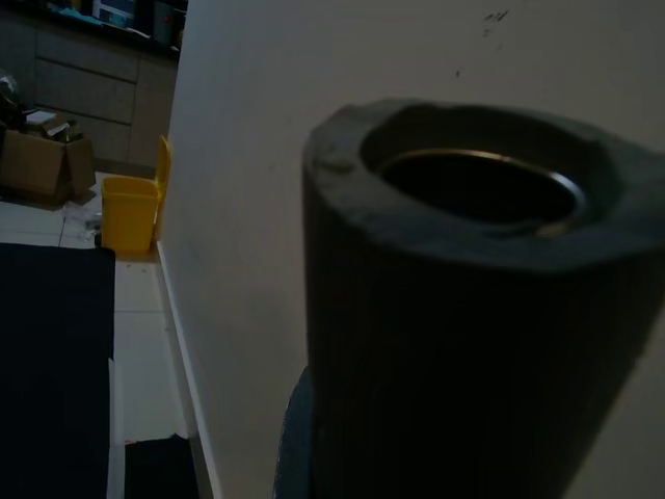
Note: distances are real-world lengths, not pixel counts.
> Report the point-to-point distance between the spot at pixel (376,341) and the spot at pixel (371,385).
0.9 cm.
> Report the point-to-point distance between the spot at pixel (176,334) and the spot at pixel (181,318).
4.6 cm.
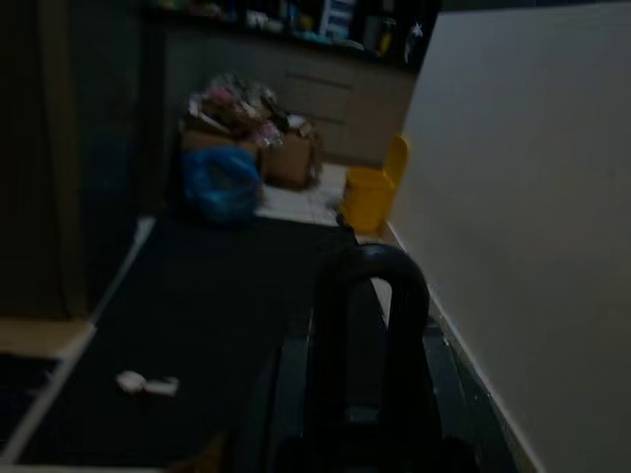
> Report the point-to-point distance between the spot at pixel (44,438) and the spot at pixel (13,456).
5.2 cm.
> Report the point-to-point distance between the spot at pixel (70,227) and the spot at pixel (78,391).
37.4 cm.
